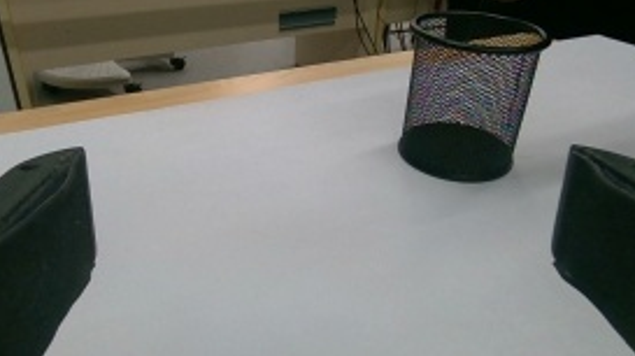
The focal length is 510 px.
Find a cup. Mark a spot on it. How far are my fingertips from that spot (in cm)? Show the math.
Where the fingertips would meet: at (311, 170), depth ≈ 11.4 cm
Cup: at (477, 50), depth ≈ 30.4 cm
Ahead = object depth − fingertip depth = 30.4 − 11.4 = 19.0 cm
Right of the fingertips ≈ 11.7 cm
Down from the fingertips ≈ -6.0 cm
Straight-line distance = √(ahead² + right² + down²) = √(19.0² + 11.7² + (-6.0)²) = 23.1 cm
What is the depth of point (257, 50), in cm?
242.1
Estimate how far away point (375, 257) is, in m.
0.281
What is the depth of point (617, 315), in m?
0.081
